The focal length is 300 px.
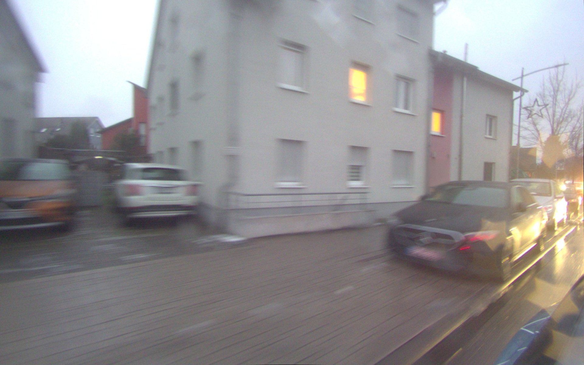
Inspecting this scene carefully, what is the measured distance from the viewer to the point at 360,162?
10.4 metres

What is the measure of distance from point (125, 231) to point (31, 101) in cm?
1075

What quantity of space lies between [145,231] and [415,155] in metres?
9.83

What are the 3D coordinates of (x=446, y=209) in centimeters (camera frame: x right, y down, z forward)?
(268, 49, 510)

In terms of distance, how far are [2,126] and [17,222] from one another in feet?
18.2

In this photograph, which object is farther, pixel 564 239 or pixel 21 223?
pixel 564 239

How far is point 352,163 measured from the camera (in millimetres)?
10230

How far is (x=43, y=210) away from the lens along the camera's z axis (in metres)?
5.97

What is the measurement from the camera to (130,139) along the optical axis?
28.5 meters

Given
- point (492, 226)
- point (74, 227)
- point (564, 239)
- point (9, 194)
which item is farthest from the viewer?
point (564, 239)

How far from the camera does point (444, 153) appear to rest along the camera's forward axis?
13799mm

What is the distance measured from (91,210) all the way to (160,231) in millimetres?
4177

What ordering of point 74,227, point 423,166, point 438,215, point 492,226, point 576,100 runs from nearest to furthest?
point 492,226, point 438,215, point 74,227, point 423,166, point 576,100

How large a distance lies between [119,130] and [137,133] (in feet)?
16.6

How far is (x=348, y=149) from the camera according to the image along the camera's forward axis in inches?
389

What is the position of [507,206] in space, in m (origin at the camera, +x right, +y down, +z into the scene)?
(3.82, 0.47, 5.26)

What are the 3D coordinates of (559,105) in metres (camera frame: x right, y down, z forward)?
(12.41, -3.25, 13.82)

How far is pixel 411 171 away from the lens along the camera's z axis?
12.0 metres

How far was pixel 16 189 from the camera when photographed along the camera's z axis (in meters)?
5.79

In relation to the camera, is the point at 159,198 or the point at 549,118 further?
the point at 549,118

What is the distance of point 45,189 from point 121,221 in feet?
5.46

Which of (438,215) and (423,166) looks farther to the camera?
(423,166)

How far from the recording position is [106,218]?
27.3ft
